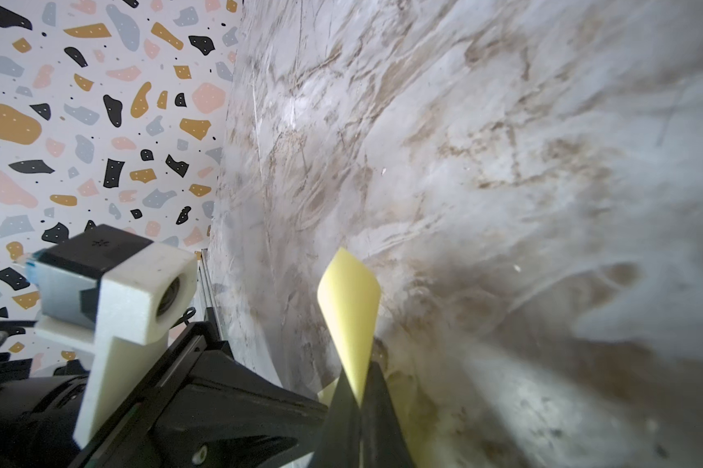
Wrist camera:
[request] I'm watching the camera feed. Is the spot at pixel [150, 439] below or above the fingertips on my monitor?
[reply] below
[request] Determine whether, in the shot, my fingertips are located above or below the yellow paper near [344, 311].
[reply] below
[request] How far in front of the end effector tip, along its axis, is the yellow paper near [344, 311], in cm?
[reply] 1.1 centimeters
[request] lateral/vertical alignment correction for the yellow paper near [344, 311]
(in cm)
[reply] left by 0.7 centimeters, up by 1.8 centimeters
